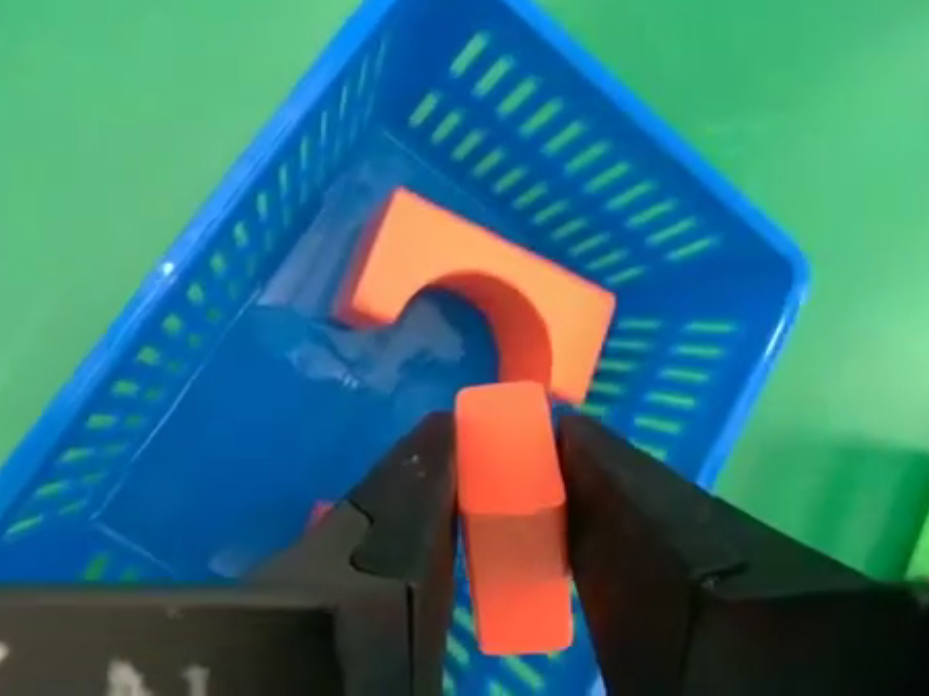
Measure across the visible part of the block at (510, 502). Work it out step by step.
True span ≈ 3.7 cm
Opposite edges: (502, 383), (522, 654)
Apparent span = √((522 - 502)² + (654 - 383)²) = 272 px
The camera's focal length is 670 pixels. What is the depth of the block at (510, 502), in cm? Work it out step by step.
Distance = focal length · true span / apparent span = 670 · 3.7 / 272 = 9.1 cm
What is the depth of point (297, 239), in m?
0.17
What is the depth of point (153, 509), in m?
0.15
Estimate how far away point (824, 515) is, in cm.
22.0
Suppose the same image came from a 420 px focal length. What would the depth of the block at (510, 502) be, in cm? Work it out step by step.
Distance = focal length · true span / apparent span = 420 · 3.7 / 272 = 5.7 cm
